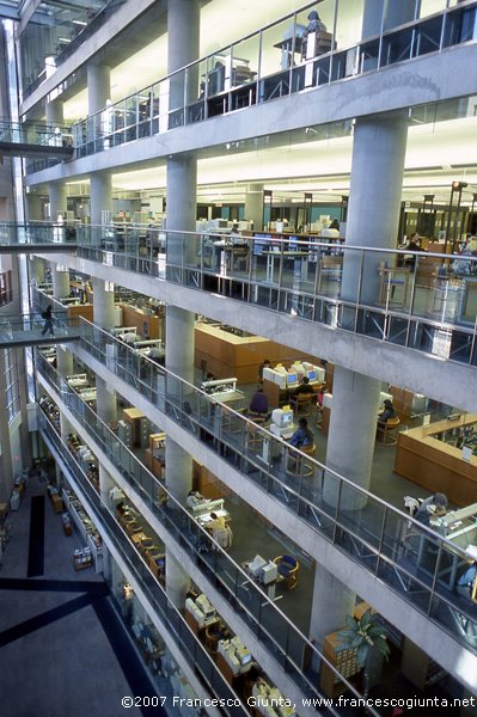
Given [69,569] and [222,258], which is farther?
[69,569]

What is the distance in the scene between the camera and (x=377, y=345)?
16.8 feet

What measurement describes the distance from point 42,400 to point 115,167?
46.6 feet

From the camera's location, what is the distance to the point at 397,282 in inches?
193

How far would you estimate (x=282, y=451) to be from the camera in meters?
6.75

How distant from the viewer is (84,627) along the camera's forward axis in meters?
14.4

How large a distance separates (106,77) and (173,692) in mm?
14949

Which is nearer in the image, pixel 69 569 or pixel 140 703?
pixel 140 703

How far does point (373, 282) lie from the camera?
17.0 ft

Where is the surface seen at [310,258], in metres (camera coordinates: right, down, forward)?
(0.81, -1.13, 5.84)

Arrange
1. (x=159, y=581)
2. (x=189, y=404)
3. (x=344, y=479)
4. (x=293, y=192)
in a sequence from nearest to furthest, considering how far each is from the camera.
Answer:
(x=344, y=479)
(x=189, y=404)
(x=159, y=581)
(x=293, y=192)

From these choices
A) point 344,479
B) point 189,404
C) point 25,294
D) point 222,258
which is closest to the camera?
point 344,479

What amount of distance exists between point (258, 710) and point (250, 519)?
10.9 feet

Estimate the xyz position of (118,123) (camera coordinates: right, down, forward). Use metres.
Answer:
(-2.62, -5.15, 11.28)

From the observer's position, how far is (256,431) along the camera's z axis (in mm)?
7281

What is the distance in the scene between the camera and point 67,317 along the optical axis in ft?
51.2

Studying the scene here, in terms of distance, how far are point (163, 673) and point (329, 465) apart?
944 cm

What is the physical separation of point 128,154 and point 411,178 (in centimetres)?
573

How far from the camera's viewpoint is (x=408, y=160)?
27.2 feet

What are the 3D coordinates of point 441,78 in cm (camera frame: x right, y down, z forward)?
(171, -236, 434)

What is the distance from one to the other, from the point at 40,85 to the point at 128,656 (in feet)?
58.8

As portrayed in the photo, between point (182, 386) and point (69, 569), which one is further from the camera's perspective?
point (69, 569)

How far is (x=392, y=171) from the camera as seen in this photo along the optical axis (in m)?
5.35
